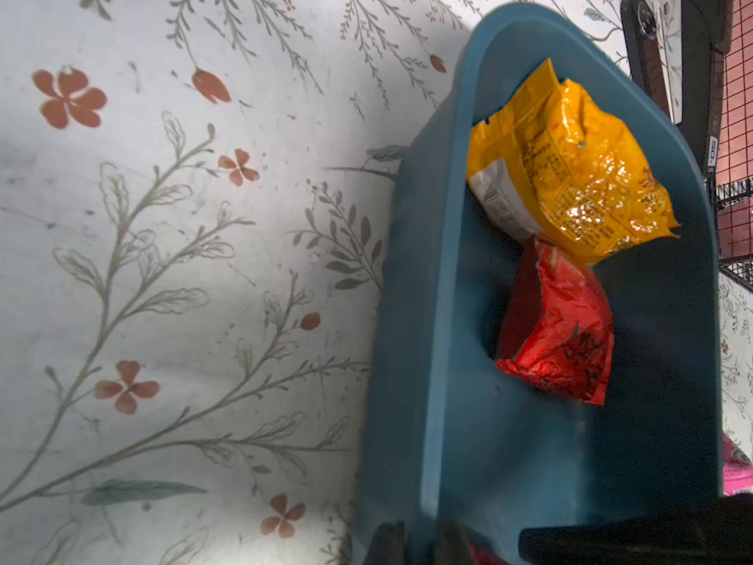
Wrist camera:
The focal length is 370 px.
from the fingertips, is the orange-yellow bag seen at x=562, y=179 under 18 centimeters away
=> Yes
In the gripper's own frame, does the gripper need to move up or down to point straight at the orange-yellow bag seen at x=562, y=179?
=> It's up.
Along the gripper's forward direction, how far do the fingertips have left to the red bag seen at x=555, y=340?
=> Still 80 millimeters.
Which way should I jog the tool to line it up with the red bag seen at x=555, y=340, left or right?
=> The answer is right.
